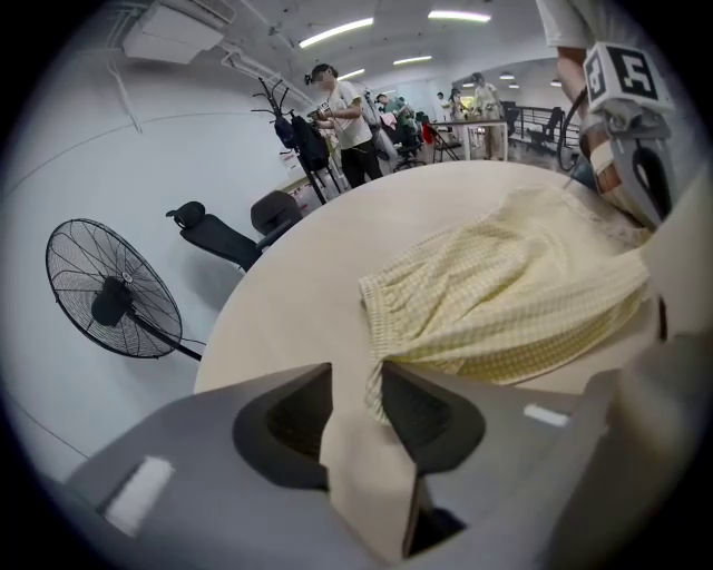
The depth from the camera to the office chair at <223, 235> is ninety-one centimetres.
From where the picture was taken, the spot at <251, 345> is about twenty-four centimetres away.
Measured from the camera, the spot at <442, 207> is twenty-nine centimetres away.
